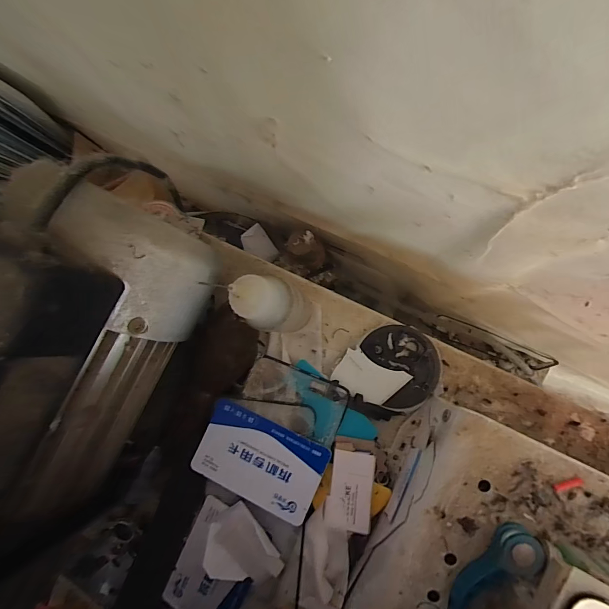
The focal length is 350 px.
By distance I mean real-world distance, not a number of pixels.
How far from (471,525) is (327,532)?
0.309 feet

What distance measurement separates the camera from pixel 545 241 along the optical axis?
6.92 inches

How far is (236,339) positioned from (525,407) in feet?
0.675

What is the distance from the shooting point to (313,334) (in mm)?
265

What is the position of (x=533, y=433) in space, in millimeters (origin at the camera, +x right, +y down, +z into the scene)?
(155, 87, 236)

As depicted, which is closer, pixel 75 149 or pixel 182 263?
pixel 182 263

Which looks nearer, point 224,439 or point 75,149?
point 224,439

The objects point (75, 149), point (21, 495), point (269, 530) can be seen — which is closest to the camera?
point (21, 495)

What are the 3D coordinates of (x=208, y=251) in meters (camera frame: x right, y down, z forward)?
(-0.053, -0.029, 0.192)

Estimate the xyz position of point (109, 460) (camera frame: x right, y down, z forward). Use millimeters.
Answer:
(-113, 90, 201)

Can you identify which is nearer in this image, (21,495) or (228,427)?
(21,495)

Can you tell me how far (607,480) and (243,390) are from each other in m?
0.204

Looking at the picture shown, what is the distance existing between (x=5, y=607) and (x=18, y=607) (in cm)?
1.4

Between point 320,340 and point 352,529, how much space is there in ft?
0.409

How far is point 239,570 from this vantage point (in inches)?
9.20

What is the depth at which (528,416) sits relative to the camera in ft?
0.777

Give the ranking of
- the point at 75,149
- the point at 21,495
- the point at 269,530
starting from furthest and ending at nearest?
1. the point at 75,149
2. the point at 269,530
3. the point at 21,495

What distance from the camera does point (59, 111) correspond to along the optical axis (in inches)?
14.81

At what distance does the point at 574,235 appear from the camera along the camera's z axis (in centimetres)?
16.3

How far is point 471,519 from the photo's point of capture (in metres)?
0.171

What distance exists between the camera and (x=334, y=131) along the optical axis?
17.4 centimetres

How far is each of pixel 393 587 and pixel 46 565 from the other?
0.202 m

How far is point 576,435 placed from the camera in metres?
0.232
